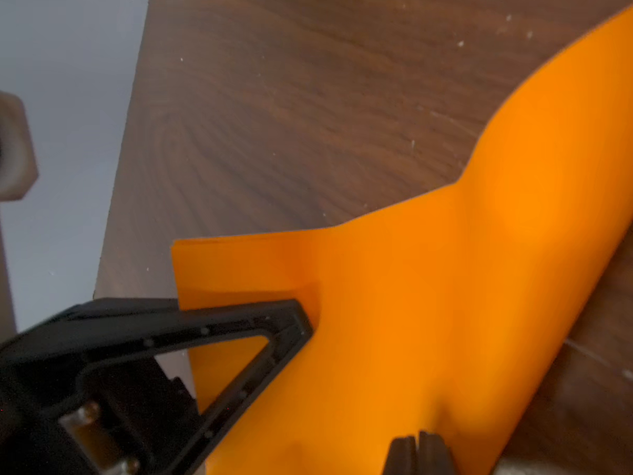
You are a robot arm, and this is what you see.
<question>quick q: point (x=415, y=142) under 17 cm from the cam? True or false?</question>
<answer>true</answer>
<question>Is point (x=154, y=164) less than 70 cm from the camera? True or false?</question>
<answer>true</answer>
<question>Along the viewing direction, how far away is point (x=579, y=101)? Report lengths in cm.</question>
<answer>approximately 6.0 cm</answer>
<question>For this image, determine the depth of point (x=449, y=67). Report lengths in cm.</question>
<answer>approximately 10.7 cm</answer>
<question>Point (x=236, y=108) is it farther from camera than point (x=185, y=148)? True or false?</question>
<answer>false</answer>
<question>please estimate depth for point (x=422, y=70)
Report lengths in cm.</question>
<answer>approximately 11.6 cm</answer>
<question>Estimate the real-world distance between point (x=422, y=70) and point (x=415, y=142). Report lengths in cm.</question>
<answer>approximately 2.3 cm</answer>
